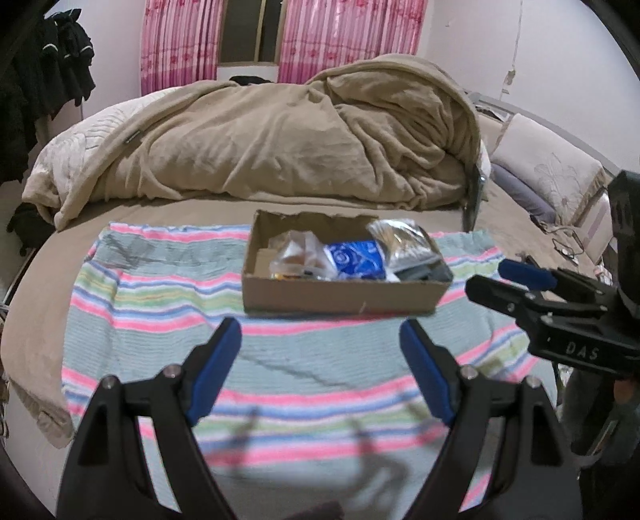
(1) I want to know how far the blue packet @ column 356, row 260 is from the crumpled beige blanket @ column 280, row 136. (in cm)
Solution: 33.6 centimetres
(2) how much further is the crumpled beige blanket @ column 280, row 136 than the blue packet @ column 356, row 260 from the cam
(in cm)
Solution: 17.7 centimetres
(3) Estimate the distance between the camera and the open cardboard box @ column 340, row 296. (in cm)
Solution: 27.2 centimetres
(4) What's the distance to the silvery packet @ column 404, row 244 from the camera position? (in cm)
Solution: 30.3 centimetres
(5) Depth of the striped towel @ column 160, row 304 from the viewer? (in cm)
Solution: 26.9 centimetres
(6) How far off is the striped towel @ column 160, row 304 from the point at column 335, row 438? (in cm)
Solution: 26.0 centimetres
(7) Which is the more faraway one, the point at column 201, row 309 or the point at column 328, row 463?
Solution: the point at column 201, row 309
